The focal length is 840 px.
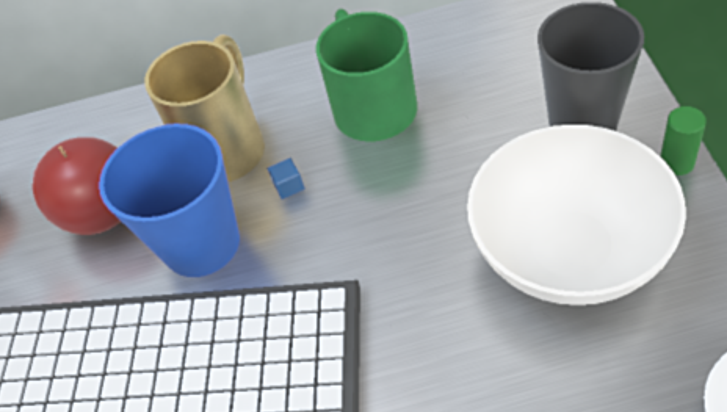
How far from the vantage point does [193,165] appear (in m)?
0.648

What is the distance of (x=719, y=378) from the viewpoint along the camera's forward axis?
519mm

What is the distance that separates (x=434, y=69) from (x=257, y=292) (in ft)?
0.875

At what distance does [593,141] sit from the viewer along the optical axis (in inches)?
24.49

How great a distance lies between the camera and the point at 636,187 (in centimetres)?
61.2

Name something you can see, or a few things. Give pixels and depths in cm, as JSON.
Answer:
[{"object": "bowl", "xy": [575, 213], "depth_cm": 62.9}, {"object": "cylinder", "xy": [682, 140], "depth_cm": 60.8}, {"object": "mug", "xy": [213, 112], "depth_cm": 64.7}]

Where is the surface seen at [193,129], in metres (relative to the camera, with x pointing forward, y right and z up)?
(0.619, -0.124, 0.056)

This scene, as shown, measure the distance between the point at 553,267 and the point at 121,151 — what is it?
0.325 m

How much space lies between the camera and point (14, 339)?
624 mm

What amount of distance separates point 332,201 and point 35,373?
0.830 feet

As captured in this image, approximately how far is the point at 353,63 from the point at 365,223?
0.506 ft

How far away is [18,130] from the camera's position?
785 mm

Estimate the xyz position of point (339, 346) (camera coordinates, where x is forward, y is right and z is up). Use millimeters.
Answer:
(578, -17, -97)

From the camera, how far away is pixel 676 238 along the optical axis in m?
0.548

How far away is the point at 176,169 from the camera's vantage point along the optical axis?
0.652m
